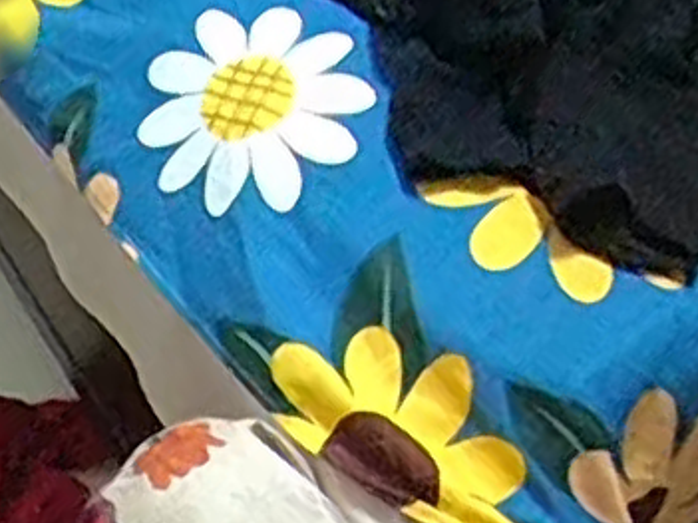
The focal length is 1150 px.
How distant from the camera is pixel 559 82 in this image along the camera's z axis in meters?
0.569

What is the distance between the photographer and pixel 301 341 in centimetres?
54.7

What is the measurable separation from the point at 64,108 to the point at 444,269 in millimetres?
259

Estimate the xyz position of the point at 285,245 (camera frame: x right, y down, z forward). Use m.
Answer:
(-0.032, -0.008, 0.579)

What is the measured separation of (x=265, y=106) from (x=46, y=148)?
154 mm

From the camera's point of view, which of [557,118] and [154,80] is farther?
[154,80]

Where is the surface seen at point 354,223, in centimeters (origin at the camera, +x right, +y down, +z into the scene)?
(0.3, -1.8, 57.2)

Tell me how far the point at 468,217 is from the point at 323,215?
7.2 cm

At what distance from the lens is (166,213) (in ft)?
2.016

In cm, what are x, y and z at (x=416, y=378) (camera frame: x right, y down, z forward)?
(3.1, 5.5, 53.6)

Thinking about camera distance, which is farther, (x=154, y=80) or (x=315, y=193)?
(x=154, y=80)

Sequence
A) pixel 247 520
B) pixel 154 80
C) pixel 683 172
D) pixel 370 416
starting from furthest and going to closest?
pixel 154 80 > pixel 683 172 > pixel 370 416 > pixel 247 520

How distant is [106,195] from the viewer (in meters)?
0.642

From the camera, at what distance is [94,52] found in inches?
26.39

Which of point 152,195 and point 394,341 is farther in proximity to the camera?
point 152,195

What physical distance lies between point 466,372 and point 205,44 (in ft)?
0.821

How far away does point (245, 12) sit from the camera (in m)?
0.658

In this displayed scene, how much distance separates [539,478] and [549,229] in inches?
4.74

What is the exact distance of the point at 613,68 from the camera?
58.3 cm

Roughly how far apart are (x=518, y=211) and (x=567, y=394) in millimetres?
99

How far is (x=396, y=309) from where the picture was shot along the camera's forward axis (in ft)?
1.793

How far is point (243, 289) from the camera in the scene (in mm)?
573

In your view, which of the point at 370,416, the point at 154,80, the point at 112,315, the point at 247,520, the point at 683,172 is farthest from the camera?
the point at 112,315
